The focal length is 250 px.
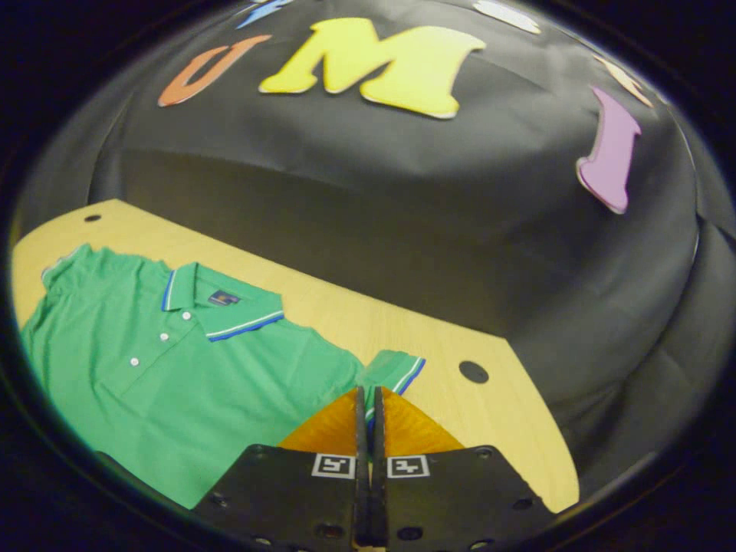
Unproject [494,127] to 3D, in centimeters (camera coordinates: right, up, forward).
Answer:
(18.3, 25.0, 26.1)

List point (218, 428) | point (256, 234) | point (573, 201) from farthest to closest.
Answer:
point (256, 234), point (573, 201), point (218, 428)

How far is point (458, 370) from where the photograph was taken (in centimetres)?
31.3

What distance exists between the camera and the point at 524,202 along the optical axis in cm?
29.7

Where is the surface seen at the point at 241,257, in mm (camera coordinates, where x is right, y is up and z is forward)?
(-231, 40, 407)

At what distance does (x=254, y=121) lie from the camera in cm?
30.9

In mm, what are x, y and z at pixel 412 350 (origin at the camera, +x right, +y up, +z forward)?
(63, -120, 328)

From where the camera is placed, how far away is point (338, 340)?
0.989 ft

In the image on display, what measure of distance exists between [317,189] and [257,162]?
12.6 cm

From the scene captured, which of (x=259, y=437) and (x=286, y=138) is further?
(x=286, y=138)

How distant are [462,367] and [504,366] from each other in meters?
0.103

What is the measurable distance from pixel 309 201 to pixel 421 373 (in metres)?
0.324

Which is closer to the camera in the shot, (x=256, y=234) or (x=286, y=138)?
(x=286, y=138)

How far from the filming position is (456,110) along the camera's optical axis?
0.869 feet

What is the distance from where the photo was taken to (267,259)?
0.432 m

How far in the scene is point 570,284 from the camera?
0.337 m

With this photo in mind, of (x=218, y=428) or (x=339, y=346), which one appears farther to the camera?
(x=339, y=346)

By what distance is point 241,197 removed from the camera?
36.9 cm

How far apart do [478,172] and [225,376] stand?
407mm

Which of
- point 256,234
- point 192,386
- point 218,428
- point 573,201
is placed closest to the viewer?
point 218,428

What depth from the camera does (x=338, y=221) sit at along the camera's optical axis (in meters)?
0.368

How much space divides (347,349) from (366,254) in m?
0.175

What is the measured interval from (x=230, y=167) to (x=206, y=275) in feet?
0.715
